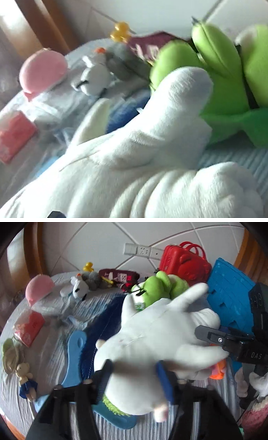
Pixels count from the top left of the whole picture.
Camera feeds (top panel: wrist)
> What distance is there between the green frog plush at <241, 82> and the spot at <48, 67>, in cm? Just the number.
52.4
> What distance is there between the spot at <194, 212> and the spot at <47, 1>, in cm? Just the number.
98.2
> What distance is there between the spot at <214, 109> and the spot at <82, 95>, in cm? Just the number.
36.4
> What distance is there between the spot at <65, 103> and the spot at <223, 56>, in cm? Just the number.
42.2
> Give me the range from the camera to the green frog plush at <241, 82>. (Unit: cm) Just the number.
20.2
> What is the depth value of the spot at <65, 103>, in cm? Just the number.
52.6
